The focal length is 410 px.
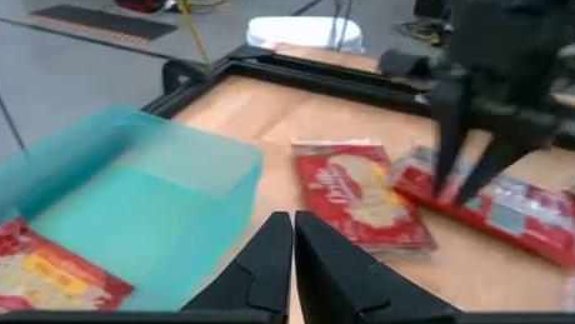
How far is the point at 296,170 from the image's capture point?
44.2 centimetres

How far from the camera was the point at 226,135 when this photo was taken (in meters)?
0.49

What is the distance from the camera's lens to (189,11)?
3756mm

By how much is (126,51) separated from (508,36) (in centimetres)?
306.3

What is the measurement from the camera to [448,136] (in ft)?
1.01

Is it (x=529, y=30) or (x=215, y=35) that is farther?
(x=215, y=35)

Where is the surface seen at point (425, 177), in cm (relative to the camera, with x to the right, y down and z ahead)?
(13.9, 1.5, 42.3)

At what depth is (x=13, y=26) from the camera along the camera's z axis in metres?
3.25

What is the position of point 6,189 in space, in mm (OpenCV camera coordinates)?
(-234, 23, 318)

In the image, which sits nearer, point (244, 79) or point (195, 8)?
point (244, 79)

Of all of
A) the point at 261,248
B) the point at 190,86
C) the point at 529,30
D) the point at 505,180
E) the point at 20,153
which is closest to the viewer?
the point at 261,248

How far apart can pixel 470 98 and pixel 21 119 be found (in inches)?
94.63

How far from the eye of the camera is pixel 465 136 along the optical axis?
0.31 meters

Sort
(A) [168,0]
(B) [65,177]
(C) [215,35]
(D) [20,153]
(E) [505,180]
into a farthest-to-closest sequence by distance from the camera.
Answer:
(A) [168,0] → (C) [215,35] → (E) [505,180] → (B) [65,177] → (D) [20,153]

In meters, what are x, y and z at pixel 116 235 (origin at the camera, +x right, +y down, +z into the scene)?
(-0.149, 0.065, 0.342)

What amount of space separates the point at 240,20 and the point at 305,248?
3741 mm

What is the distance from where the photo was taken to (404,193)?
405 millimetres

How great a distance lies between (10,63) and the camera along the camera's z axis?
267.0cm

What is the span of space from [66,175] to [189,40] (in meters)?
2.98

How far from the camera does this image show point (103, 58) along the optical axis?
280.6cm

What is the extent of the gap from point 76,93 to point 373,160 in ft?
7.87

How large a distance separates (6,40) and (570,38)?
3710 millimetres

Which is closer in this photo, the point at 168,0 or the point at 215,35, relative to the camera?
the point at 215,35
